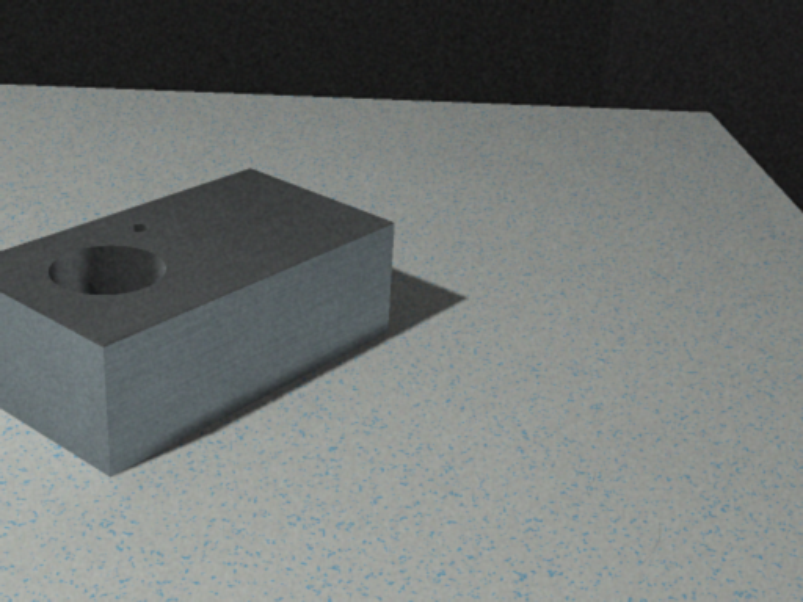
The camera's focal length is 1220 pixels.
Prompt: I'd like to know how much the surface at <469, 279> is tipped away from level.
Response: around 0°

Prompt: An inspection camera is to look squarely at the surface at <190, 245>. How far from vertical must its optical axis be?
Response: around 0°

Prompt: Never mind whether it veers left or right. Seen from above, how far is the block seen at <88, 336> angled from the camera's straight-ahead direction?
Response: around 37°

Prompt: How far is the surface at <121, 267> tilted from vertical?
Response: around 0°

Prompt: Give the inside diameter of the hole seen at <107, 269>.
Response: around 3 cm

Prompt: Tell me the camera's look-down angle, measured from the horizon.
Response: around 27°

